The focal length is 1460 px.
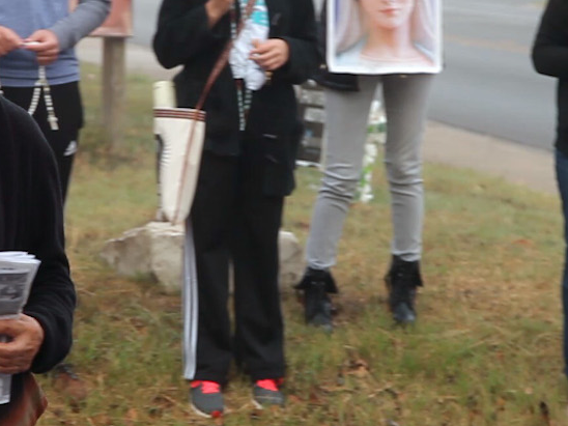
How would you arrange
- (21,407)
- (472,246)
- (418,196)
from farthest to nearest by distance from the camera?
(472,246) → (418,196) → (21,407)

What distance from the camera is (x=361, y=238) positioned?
849cm

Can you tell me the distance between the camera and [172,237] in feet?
23.0

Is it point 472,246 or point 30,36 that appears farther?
point 472,246

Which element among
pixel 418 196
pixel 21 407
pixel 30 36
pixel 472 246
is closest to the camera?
pixel 21 407

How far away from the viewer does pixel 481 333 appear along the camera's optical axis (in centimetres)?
673

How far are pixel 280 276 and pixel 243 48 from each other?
1842mm

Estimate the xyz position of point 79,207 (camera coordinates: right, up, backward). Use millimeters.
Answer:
(-1251, 31, -8863)

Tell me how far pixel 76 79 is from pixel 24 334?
9.60 feet

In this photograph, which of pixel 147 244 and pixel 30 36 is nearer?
pixel 30 36

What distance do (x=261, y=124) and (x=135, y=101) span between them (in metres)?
8.53

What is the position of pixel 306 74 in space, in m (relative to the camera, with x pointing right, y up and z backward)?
(0.09, 0.53, -5.59)

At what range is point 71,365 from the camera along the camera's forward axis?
19.6 feet

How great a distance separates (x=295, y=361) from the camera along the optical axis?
6164 mm

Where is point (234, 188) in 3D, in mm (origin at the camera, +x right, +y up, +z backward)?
(-191, 96, -5655)

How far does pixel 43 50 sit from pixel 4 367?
2654mm

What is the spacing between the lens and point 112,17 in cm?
1038

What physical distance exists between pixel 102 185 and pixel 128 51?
11699 mm

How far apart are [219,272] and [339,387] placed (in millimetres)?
731

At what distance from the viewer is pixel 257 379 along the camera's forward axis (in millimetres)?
5780

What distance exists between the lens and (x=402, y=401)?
5890 millimetres

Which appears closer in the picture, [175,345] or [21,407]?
[21,407]

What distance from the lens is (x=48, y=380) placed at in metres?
5.80
